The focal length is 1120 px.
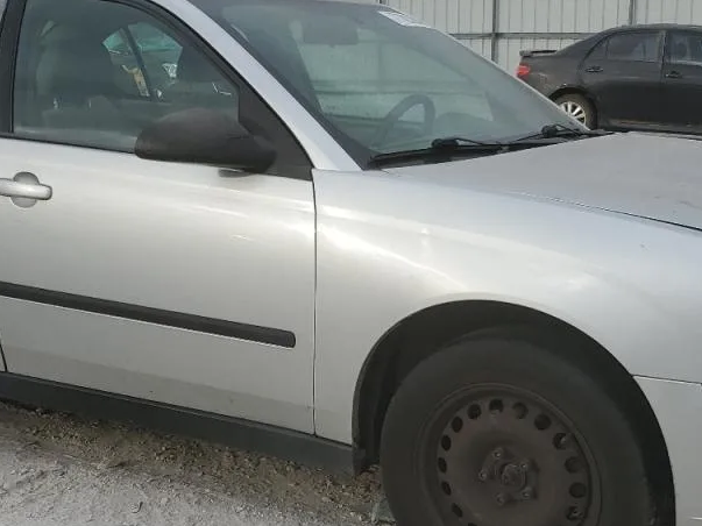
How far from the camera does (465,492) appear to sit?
2867mm

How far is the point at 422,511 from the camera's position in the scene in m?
2.94

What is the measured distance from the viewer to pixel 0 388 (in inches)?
148

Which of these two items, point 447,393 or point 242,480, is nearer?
point 447,393

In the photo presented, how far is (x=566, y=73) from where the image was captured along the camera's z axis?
47.8ft

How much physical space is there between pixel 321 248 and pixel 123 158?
2.54 ft

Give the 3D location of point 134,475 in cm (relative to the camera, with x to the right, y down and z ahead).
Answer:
(-74, 73, 379)

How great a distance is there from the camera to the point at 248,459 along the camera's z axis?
397 centimetres

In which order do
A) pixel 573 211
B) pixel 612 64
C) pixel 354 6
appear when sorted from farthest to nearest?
pixel 612 64
pixel 354 6
pixel 573 211

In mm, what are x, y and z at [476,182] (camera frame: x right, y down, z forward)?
(329, -211, 2947)

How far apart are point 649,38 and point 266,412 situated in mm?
12061

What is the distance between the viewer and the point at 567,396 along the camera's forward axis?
2.66 m

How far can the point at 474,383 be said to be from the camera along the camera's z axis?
2789 millimetres

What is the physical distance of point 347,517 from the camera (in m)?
3.50

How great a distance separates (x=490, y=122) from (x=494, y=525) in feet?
4.58

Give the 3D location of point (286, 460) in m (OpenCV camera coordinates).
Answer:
(-0.19, 0.58, 3.28)

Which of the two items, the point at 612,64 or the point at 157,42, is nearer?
the point at 157,42

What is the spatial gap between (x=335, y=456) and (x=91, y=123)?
4.28 feet

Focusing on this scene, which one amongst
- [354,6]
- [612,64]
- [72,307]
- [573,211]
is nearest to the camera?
[573,211]

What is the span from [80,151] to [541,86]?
11.8 m

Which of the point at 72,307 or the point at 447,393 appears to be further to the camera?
the point at 72,307

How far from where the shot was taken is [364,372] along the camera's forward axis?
296 cm

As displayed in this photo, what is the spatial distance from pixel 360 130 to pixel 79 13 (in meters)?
1.08
